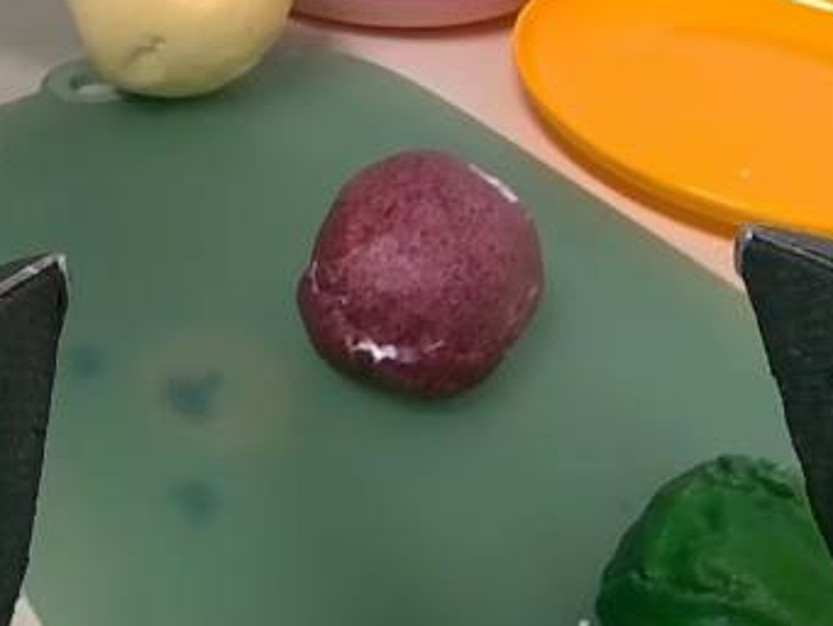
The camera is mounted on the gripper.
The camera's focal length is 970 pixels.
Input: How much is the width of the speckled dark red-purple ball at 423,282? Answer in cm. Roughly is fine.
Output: roughly 6 centimetres
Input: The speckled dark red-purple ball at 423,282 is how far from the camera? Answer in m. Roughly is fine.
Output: roughly 0.22 metres
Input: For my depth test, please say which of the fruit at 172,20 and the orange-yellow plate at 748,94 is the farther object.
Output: the orange-yellow plate
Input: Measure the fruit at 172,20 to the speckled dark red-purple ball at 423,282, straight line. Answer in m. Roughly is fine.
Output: roughly 0.13 metres
